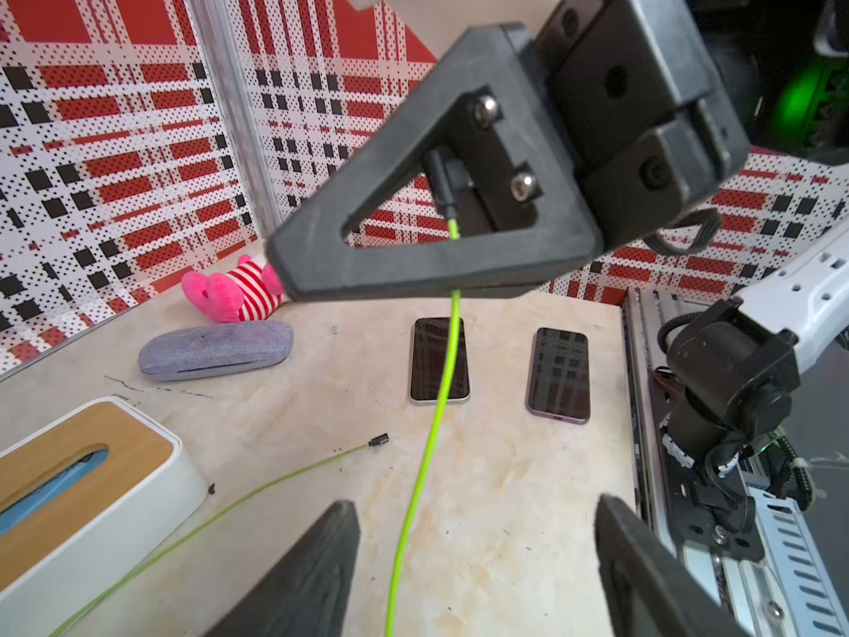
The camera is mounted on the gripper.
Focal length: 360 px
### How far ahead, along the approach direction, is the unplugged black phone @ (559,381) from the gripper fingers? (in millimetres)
Estimated 296 mm.

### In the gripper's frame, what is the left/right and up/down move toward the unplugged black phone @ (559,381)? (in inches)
The gripper should go 4.1 in to the right and 7.1 in down.

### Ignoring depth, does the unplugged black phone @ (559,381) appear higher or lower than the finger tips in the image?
The unplugged black phone @ (559,381) is higher in the image.

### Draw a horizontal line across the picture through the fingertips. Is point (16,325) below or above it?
In the picture, point (16,325) is above the fingertips.

